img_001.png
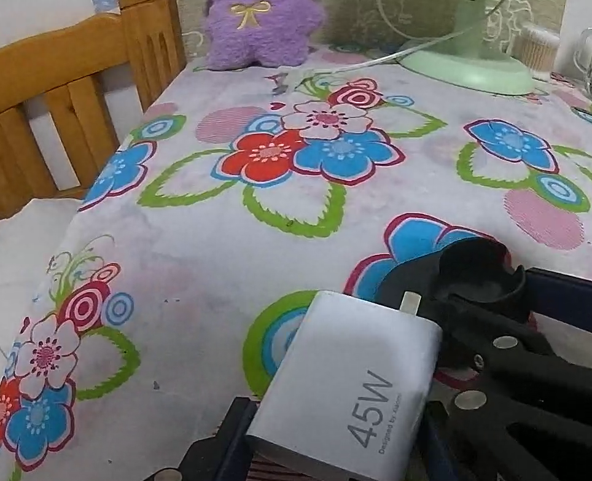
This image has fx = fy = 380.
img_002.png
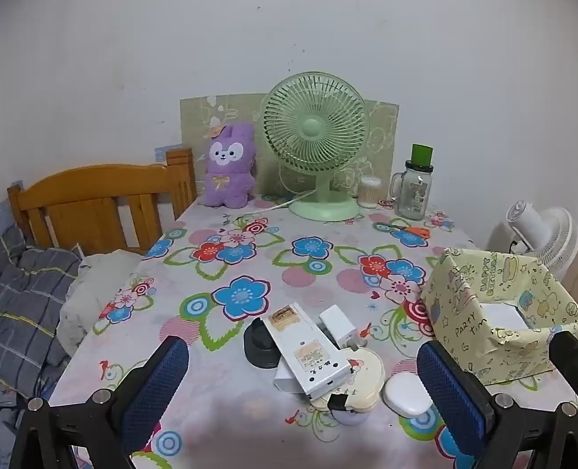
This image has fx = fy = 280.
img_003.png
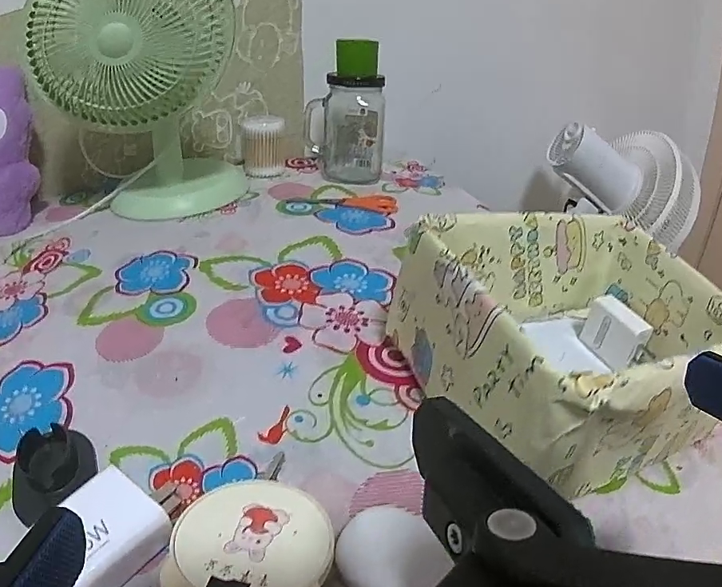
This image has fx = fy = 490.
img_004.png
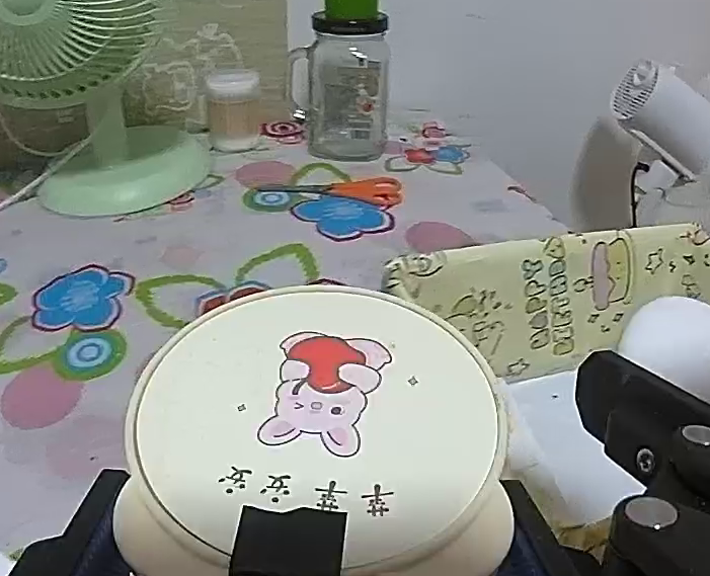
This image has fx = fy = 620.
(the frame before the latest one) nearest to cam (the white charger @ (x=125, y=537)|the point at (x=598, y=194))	the white charger @ (x=125, y=537)
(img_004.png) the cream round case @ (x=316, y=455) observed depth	4.2 in
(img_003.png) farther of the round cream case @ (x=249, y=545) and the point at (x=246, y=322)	the point at (x=246, y=322)
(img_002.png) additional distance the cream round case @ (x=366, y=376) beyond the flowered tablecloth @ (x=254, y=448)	1.6 in
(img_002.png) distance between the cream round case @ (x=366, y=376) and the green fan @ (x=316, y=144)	16.5 in
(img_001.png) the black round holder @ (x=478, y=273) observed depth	5.4 in
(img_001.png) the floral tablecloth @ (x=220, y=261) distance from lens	7.1 in
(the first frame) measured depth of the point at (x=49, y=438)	4.6 in
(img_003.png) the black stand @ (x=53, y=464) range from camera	8.5 in
